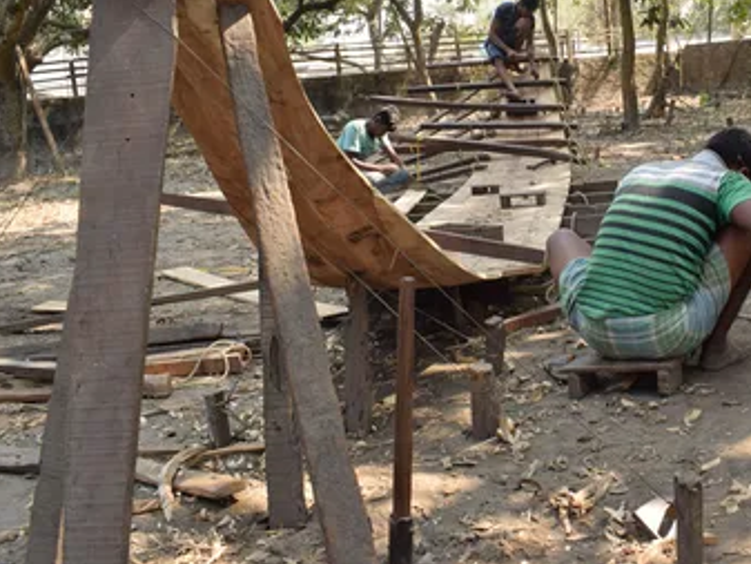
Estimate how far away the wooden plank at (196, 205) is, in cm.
444.9
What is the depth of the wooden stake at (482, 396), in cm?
356.1
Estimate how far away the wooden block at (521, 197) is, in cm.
605.9
